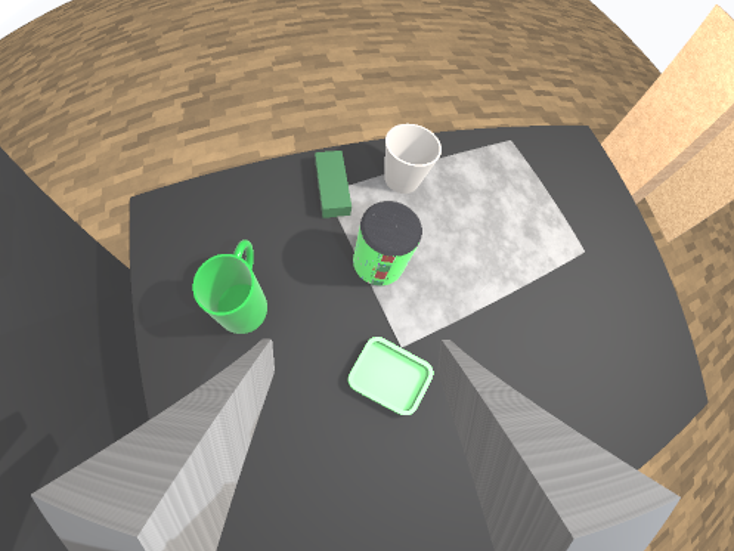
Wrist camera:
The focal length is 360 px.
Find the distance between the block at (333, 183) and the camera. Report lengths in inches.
Approximately 20.8 inches
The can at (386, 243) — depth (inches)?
Approximately 16.1 inches
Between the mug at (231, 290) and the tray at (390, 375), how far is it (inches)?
Approximately 9.7 inches
